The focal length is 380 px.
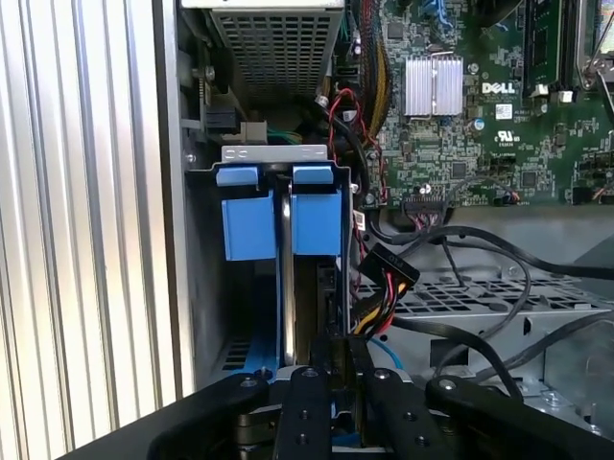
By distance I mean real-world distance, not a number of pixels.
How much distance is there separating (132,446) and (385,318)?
124mm

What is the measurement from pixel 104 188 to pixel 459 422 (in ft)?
1.00

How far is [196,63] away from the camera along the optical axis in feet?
0.55

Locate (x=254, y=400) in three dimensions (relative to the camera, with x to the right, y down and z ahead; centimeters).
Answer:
(-1.3, 4.2, 9.6)

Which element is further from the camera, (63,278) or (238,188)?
(63,278)

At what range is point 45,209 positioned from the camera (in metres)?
0.30

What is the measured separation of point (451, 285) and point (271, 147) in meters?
0.21

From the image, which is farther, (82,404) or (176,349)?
(82,404)

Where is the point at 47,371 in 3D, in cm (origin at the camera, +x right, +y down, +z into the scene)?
(-21.7, 11.5, 31.5)

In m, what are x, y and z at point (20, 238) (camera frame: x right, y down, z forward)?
(-0.231, 0.002, 0.304)

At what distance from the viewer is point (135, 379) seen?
0.32 m

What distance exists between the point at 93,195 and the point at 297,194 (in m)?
0.22

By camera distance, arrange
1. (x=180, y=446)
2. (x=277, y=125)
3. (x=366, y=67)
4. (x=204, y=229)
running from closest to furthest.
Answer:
(x=180, y=446) < (x=204, y=229) < (x=366, y=67) < (x=277, y=125)

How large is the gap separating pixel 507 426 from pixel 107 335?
1.041ft

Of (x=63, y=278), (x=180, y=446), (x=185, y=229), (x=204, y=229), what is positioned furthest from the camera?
(x=63, y=278)

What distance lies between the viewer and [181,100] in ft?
0.48

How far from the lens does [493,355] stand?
21.1cm

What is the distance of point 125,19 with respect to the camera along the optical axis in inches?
11.57

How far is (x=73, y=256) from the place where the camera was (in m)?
0.31

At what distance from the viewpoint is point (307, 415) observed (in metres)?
0.09

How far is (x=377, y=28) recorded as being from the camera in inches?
8.66

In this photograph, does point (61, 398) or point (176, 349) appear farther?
point (61, 398)

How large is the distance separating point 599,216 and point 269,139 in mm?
291
